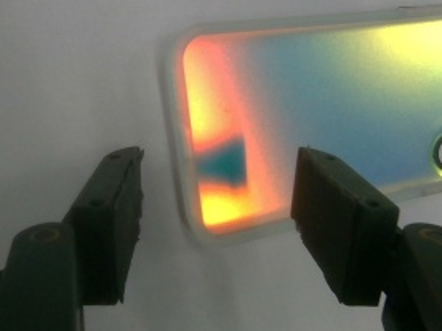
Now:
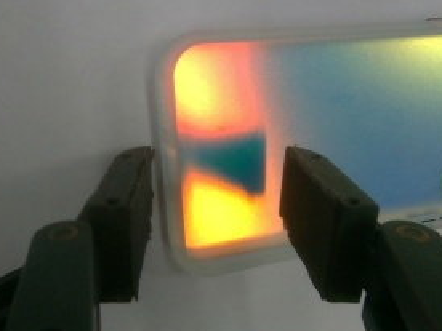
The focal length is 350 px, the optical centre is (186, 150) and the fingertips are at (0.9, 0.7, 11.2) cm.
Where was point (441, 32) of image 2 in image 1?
[410, 19]
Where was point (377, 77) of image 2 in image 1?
[359, 61]
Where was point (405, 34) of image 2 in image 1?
[381, 21]
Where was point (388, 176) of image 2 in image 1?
[379, 152]
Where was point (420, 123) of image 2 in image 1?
[402, 102]
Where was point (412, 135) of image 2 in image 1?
[396, 112]
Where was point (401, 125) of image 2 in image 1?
[385, 104]
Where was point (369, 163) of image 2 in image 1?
[360, 140]
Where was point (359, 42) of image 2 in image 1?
[340, 30]
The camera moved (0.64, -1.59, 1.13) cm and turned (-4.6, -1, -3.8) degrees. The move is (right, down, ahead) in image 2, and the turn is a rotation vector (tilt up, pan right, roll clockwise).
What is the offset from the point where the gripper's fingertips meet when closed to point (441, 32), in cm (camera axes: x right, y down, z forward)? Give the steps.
Same point in image 1: (410, 19)
Lens distortion: small
With the camera's turn undone = (410, 19) rotated by (4.6, 1, 3.8) degrees = (436, 0)
Parallax in y = 0 − 32 = -32 px
Pixels from centre = 0 − 150 = -150 px
Depth = (focal length × move down − pixels from centre × move ahead) ÷ parallax = (350 × (-1.59) − (-150) × 1.13) ÷ (-32) = (-556.5 − (-169.5)) ÷ (-32) = -387 ÷ (-32) = 12.1 cm
Right of the camera = (x − centre x) × depth ÷ focal length = (441 − 186) × 12.1 ÷ 350 = 8.8 cm
Down from the camera = (y − centre y) × depth ÷ focal length = (32 − 150) × 12.1 ÷ 350 = -4.1 cm
From the fingertips = (right, down, depth) − fingertips = (8.8, -4.1, 12.1) − (0.9, 0.7, 11.2) = (7.9, -4.8, 0.9) cm
Between the fingers? no
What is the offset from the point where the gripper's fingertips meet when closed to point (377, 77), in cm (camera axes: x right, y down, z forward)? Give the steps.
Same point in image 1: (359, 61)
Lens distortion: small
With the camera's turn undone = (359, 61) rotated by (4.6, 1, 3.8) degrees = (377, 42)
Parallax in y = 42 − 77 = -35 px
Pixels from centre = 42 − 150 = -108 px
Depth = (focal length × move down − pixels from centre × move ahead) ÷ parallax = (350 × (-1.59) − (-108) × 1.13) ÷ (-35) = (-556.5 − (-122.04)) ÷ (-35) = -434.46 ÷ (-35) = 12.4 cm
Right of the camera = (x − centre x) × depth ÷ focal length = (377 − 186) × 12.4 ÷ 350 = 6.8 cm
Down from the camera = (y − centre y) × depth ÷ focal length = (77 − 150) × 12.4 ÷ 350 = -2.6 cm
From the fingertips = (right, down, depth) − fingertips = (6.8, -2.6, 12.4) − (0.9, 0.7, 11.2) = (5.9, -3.3, 1.2) cm
Between the fingers? no
